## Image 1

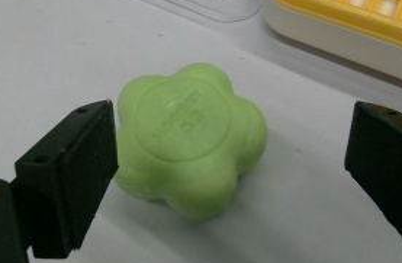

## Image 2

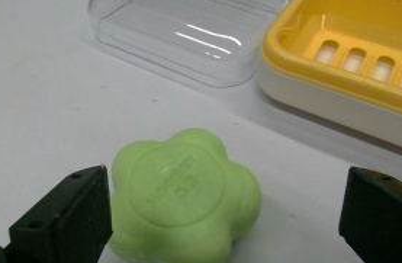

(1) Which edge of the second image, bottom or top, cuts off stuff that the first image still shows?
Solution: bottom
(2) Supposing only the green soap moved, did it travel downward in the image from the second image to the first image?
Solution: no
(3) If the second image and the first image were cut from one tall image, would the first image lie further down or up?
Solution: down
